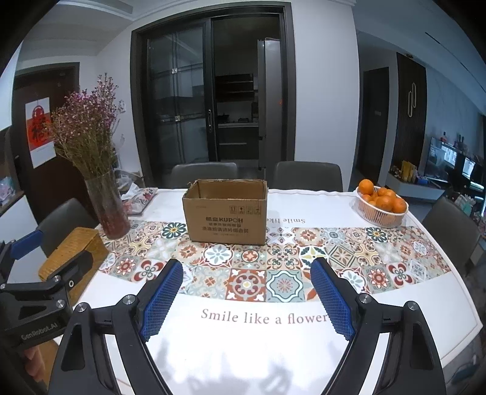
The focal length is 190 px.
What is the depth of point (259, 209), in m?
0.482
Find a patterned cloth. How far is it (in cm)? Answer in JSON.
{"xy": [377, 259], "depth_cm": 45.3}
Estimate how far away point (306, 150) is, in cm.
154.0
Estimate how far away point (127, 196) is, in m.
0.731
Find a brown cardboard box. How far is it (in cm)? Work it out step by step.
Location: (221, 210)
Endpoints: (184, 212), (266, 212)
Span in the image = 266 - 184 = 82 px
Real span ≈ 22.7 cm
Depth = focal length × real span / span in the image = 190 × 22.7 / 82 = 52.6 cm
